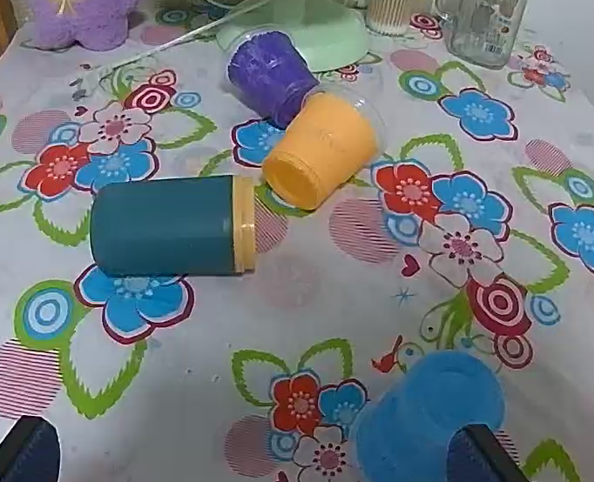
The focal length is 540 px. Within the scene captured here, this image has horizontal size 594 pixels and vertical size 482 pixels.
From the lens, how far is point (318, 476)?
0.286 metres

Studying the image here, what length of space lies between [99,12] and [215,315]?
0.395 metres

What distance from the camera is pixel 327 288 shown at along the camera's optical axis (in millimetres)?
373

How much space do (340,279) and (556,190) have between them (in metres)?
0.244

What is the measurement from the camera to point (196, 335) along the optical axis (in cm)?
34.2

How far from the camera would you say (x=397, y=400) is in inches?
9.56

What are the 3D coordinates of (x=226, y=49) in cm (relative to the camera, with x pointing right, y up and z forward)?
(-7.7, 21.8, 57.5)

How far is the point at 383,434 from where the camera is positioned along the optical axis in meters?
0.257

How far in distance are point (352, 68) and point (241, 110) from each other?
0.145 meters

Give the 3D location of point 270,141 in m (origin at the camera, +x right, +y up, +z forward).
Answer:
(-0.023, 0.089, 0.471)

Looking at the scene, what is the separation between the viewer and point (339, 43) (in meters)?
0.565

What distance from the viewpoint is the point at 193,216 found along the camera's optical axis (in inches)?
13.28

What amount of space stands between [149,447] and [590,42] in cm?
84.2

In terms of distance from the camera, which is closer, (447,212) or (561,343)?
(561,343)

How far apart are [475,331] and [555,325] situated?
6.9 cm

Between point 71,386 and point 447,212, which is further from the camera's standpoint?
point 447,212

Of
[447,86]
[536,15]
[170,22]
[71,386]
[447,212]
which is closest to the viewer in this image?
[71,386]

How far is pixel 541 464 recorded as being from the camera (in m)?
0.296

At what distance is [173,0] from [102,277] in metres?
0.445

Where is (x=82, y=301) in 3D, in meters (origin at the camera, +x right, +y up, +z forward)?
(-0.149, -0.041, 0.350)

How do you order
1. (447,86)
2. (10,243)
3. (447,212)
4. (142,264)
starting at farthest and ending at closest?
1. (447,86)
2. (447,212)
3. (10,243)
4. (142,264)

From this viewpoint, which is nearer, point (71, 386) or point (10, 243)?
point (71, 386)

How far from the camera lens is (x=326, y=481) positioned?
0.285 meters
